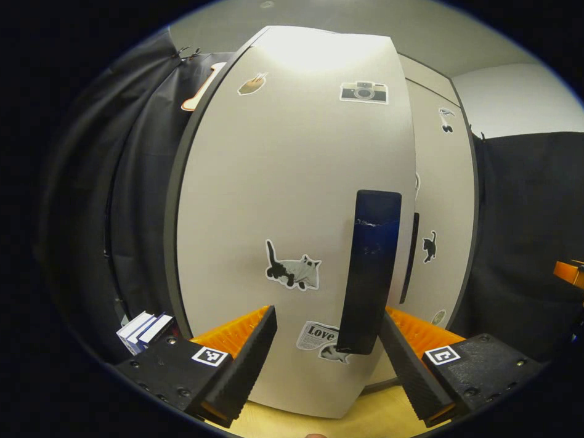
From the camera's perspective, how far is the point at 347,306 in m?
0.119

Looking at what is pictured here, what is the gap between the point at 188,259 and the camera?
7.63 inches

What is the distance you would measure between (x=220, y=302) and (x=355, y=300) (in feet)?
0.467

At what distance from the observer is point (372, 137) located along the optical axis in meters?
0.149

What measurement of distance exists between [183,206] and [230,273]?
9.8 cm

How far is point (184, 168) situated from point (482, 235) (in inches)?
38.51

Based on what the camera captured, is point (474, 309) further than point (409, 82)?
Yes

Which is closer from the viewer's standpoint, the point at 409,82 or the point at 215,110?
the point at 215,110

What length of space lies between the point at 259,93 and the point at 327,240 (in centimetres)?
20.0

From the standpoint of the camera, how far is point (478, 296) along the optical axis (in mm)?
454

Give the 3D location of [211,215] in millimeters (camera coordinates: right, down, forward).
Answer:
(-82, -4, 188)

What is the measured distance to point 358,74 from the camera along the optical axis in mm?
154

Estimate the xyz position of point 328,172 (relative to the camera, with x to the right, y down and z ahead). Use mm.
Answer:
(29, -45, 159)

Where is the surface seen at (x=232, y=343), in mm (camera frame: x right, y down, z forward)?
(-36, 76, 85)

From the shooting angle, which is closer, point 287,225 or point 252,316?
point 252,316

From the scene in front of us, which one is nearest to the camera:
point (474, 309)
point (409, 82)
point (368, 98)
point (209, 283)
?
point (368, 98)

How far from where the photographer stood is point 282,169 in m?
0.170

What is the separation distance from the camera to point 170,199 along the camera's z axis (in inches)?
7.91

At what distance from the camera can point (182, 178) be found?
0.656 ft

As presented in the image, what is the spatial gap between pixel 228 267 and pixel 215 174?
0.347 ft

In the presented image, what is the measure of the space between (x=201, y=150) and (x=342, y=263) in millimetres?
200

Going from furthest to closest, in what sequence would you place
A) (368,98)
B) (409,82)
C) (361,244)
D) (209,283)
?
(409,82)
(209,283)
(368,98)
(361,244)

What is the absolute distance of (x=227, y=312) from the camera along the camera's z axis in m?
0.182
